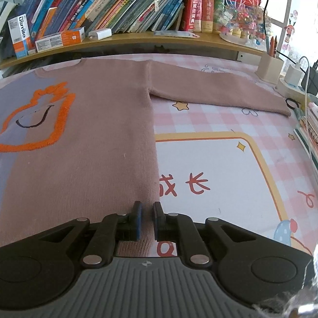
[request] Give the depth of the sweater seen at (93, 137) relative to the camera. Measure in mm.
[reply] Around 219 mm.
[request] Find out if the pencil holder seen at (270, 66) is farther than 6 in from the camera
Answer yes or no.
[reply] Yes.
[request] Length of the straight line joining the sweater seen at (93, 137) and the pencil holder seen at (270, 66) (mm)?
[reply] My estimate is 437 mm.
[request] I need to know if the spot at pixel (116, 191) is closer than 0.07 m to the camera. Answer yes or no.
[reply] No.
